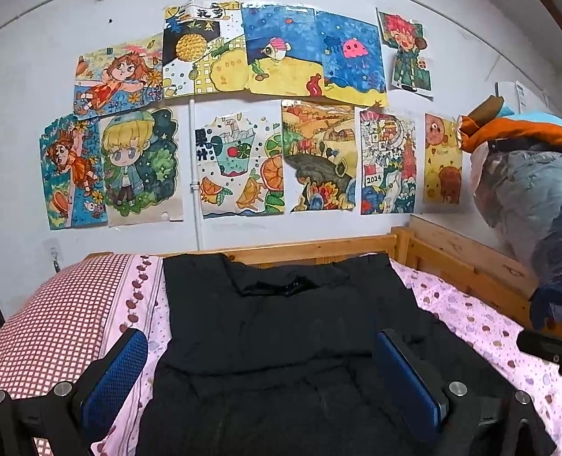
<question>Of the point at column 166, row 37 and the point at column 390, row 439, which has the smaller depth?</question>
<answer>point at column 390, row 439</answer>
<question>For this image, is the camera closer to the point at column 362, row 322 or not, when compared with the point at column 117, row 145?</question>
<answer>Yes.</answer>
<question>Quick one: depth of the point at column 466, row 336? Answer in inches. Just the number.</question>
<answer>15.3</answer>
<question>Is the point at column 181, row 145 further back in the scene than the point at column 433, row 340?</question>
<answer>Yes.</answer>
<question>Work out how far the point at column 117, row 145 is from the point at column 362, row 322. Answer in inches. Just the number.</question>
<answer>31.5</answer>
